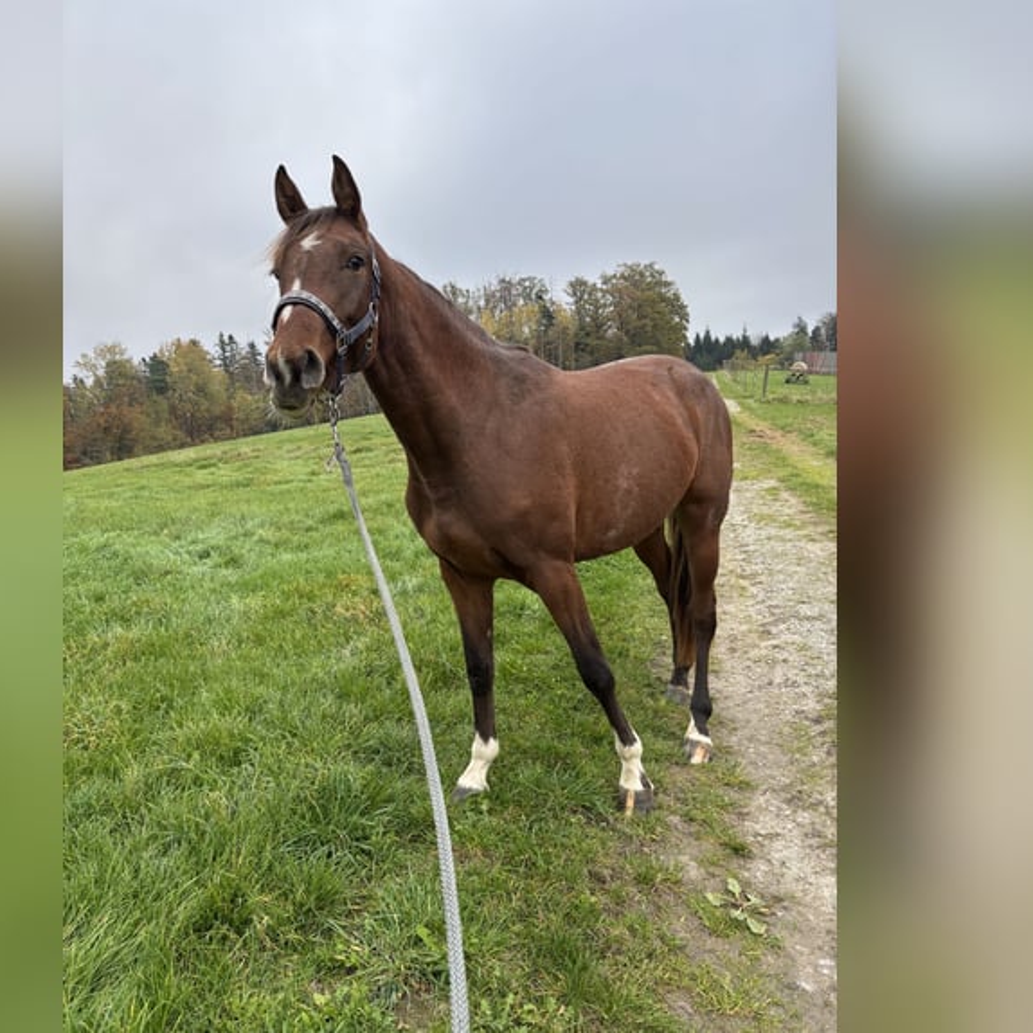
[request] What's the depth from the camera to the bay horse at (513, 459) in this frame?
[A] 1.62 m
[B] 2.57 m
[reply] B
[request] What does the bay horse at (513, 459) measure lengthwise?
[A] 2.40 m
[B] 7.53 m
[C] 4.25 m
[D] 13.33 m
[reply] A
